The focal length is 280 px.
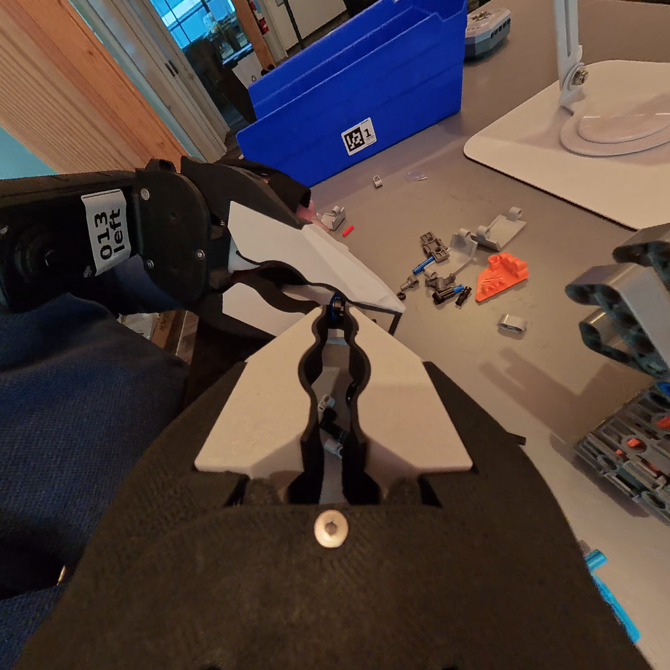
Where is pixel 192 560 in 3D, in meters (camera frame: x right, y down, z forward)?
(-0.023, 0.036, 0.045)

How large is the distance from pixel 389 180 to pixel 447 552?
0.38 meters

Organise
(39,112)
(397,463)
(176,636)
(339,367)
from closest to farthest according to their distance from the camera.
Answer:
(176,636) < (397,463) < (339,367) < (39,112)

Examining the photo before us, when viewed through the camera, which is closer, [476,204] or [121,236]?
[121,236]

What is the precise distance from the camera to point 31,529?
0.16 m

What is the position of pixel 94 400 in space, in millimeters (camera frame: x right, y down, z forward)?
(-179, 49, 209)

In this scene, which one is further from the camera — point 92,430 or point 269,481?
point 92,430

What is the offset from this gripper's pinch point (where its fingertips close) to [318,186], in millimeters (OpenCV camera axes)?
(-25, -202, 258)

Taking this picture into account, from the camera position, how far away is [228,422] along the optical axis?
7.3 cm

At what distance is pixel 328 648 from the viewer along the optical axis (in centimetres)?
3.8

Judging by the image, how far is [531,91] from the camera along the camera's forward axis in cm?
32.2

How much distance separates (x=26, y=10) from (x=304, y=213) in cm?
60.2

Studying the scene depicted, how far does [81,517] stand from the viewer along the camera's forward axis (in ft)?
0.56

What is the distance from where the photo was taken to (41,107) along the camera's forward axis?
461 mm

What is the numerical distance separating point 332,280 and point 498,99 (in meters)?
0.38

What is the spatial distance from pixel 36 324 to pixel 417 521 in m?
0.29

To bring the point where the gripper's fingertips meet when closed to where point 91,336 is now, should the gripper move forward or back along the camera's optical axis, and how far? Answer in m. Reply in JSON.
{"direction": "forward", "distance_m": 0.094}

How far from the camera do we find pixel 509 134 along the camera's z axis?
295 mm

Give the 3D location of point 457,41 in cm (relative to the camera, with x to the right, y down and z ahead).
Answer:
(13.1, -31.4, 30.1)

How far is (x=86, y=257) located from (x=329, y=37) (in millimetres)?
521

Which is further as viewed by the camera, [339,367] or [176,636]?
[339,367]

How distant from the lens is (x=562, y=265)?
202 millimetres

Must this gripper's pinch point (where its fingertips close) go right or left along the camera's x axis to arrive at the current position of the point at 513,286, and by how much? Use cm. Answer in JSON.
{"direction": "right", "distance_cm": 13.2}

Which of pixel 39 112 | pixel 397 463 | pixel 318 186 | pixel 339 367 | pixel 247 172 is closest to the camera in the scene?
pixel 397 463

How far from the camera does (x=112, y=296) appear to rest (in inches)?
13.55

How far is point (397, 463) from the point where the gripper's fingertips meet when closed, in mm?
99

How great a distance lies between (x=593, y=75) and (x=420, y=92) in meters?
0.17
